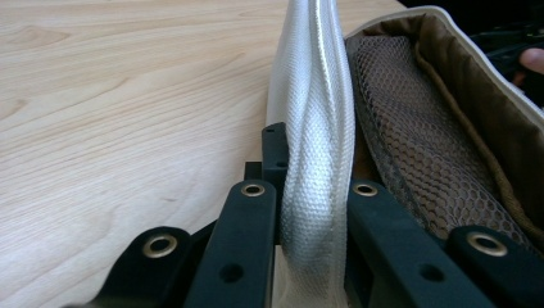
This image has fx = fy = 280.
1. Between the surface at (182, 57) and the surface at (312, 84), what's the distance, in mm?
185 millimeters
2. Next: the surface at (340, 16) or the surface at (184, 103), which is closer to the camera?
the surface at (184, 103)
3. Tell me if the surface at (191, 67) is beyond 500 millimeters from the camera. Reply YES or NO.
NO
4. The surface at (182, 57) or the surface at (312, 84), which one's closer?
the surface at (312, 84)
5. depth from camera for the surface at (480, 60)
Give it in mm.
171 millimeters
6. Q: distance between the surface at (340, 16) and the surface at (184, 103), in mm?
305 millimeters
